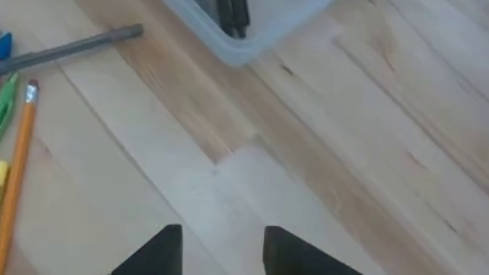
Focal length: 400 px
If the robot kept only the left half of the image, would the thin grey pencil at 31,59 still be visible? -> yes
Ranked by vertical place in the image, with rank 1 nearest the top edge, which of the thin grey pencil at 31,59 or the orange pencil at 6,219 has the lower-numbered rank? -> the thin grey pencil
Pulling a blind down over this picture from the top, which disappears first: the thin grey pencil at 31,59 or the orange pencil at 6,219? -> the thin grey pencil
